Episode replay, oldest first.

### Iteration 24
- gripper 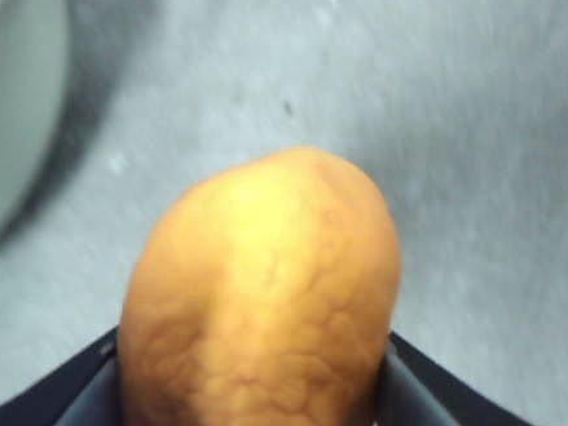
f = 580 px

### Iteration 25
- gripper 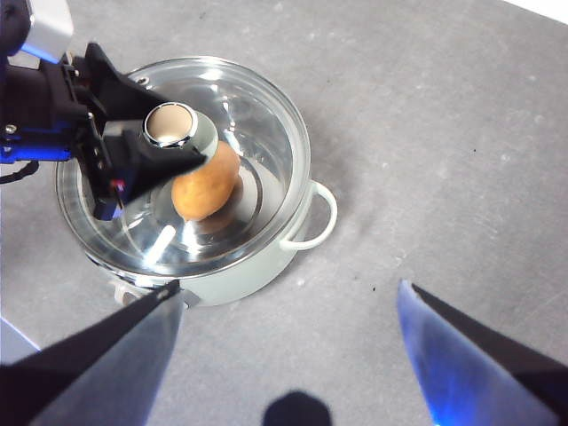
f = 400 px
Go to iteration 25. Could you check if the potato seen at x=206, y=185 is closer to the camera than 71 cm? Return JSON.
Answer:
{"answer": true}

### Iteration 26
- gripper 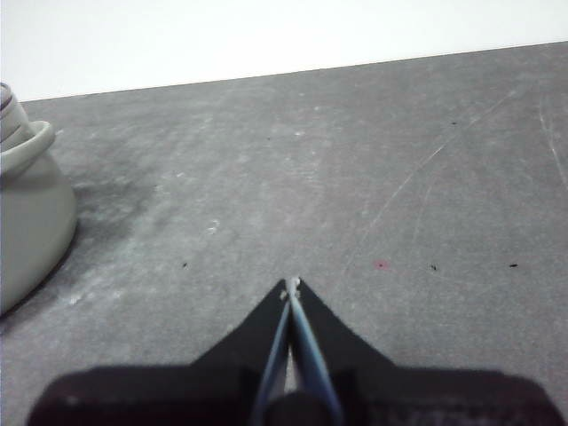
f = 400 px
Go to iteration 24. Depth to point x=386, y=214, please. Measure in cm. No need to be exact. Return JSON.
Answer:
{"answer_cm": 12}
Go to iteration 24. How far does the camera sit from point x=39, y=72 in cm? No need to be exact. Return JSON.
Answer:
{"answer_cm": 24}
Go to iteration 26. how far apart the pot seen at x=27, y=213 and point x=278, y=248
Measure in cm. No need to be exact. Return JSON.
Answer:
{"answer_cm": 19}
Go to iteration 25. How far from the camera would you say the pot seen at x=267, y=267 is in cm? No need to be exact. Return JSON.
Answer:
{"answer_cm": 40}
